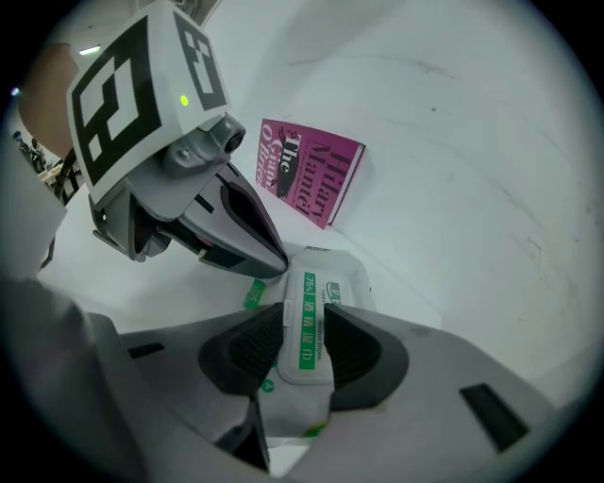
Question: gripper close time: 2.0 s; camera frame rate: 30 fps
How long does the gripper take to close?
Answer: The gripper takes 2.0 s to close.

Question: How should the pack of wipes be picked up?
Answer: Grip it gently by its sides, since squeezing a soft pack too hard could crush it or pop it open.

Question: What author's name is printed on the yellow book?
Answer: The book is magenta rather than yellow, and the author's name on it is Hilary Mantel.

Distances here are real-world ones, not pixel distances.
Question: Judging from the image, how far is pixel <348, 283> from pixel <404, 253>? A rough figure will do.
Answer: 0.13 m

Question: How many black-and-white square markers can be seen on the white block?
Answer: Two markers.

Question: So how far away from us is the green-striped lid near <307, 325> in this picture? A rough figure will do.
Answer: 0.11 m

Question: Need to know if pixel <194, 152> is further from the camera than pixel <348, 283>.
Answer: no

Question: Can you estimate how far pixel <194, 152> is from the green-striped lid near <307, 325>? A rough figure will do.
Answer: 0.15 m

